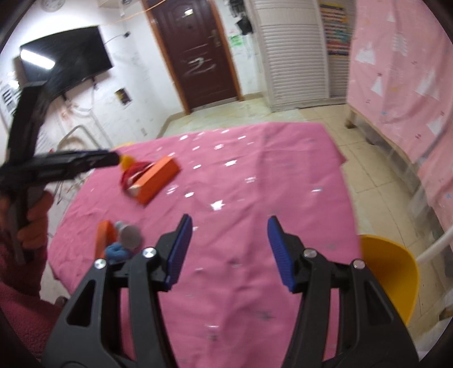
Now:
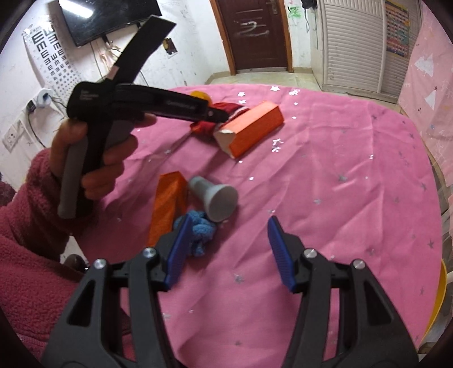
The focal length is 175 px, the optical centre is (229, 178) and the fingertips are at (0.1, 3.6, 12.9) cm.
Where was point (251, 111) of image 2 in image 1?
[155, 166]
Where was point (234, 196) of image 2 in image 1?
[136, 232]
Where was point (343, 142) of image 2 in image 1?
[227, 173]
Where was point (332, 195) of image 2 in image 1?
[207, 221]
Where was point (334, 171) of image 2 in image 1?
[212, 201]
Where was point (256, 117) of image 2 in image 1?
[156, 171]
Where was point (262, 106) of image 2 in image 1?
[162, 161]
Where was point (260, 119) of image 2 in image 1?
[159, 171]
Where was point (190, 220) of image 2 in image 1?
[108, 251]
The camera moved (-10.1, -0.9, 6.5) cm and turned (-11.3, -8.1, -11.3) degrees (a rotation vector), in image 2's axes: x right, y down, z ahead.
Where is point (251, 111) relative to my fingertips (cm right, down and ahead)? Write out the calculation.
Same point in image 1: (155, 166)
Lens distortion: too large to triangulate
Estimated depth ≈ 20.8 cm
Right of the camera ≈ 2.8 cm
Down from the camera ≈ -8.5 cm
Offset = (right, down, depth) - fingertips = (2.8, -8.5, 20.8) - (0.1, 3.6, 12.9) = (2.7, -12.1, 7.9) cm
Would the fingertips close on that exact spot? no
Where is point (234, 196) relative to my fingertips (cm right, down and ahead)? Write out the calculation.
Same point in image 1: (136, 232)
Lens distortion: too large to triangulate
Estimated depth ≈ 14.9 cm
Right of the camera = (x - centre x) * depth / focal length = (234 - 229) * 14.9 / 175 = 0.4 cm
Down from the camera = (y - centre y) * depth / focal length = (196 - 178) * 14.9 / 175 = 1.5 cm
Offset = (right, down, depth) - fingertips = (0.4, 1.5, 14.9) - (0.1, 3.6, 12.9) = (0.3, -2.1, 2.0) cm
Would the fingertips close on that exact spot? no
